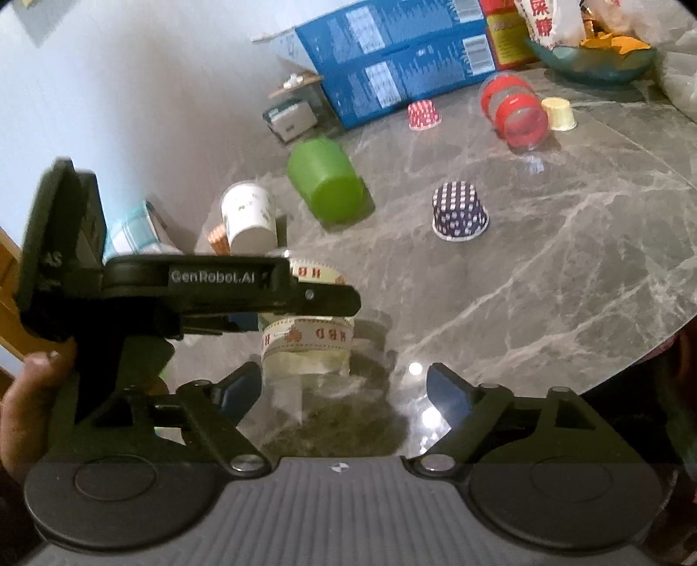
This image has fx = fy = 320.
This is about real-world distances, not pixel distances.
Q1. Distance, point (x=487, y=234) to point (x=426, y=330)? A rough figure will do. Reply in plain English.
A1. Roughly 98 millimeters.

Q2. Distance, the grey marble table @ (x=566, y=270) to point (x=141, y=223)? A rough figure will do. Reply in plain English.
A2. Roughly 894 millimeters.

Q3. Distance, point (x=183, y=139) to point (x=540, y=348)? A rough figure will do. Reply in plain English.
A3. Roughly 849 millimeters.

